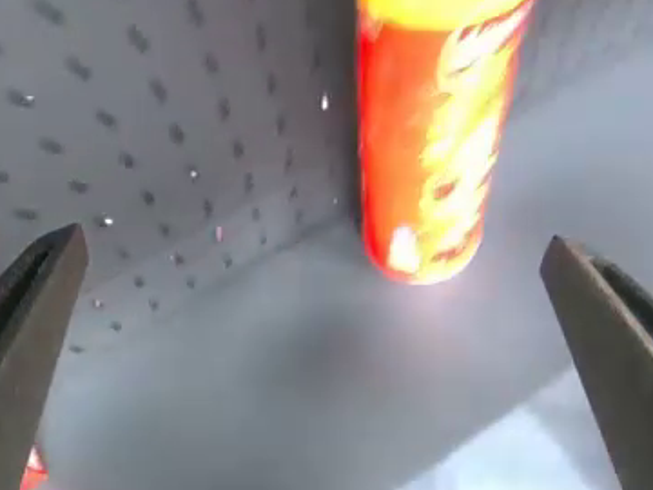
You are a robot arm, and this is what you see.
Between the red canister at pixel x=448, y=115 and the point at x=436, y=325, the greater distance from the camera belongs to the point at x=436, y=325.
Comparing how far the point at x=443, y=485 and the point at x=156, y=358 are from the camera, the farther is the point at x=156, y=358.
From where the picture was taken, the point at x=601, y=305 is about 4.4 inches away.
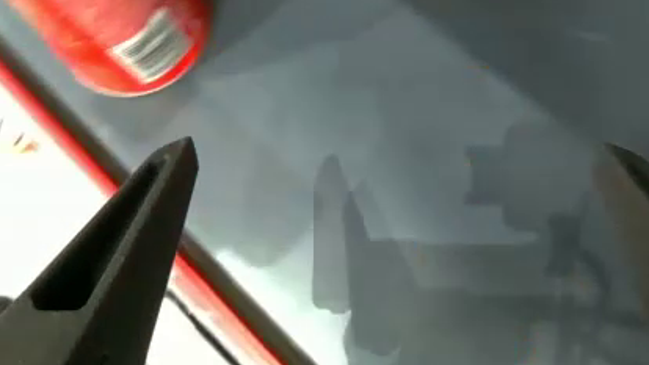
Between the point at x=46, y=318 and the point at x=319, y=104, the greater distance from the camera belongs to the point at x=319, y=104.
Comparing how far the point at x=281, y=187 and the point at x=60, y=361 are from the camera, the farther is the point at x=281, y=187.
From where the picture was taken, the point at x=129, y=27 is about 7.7 inches away.
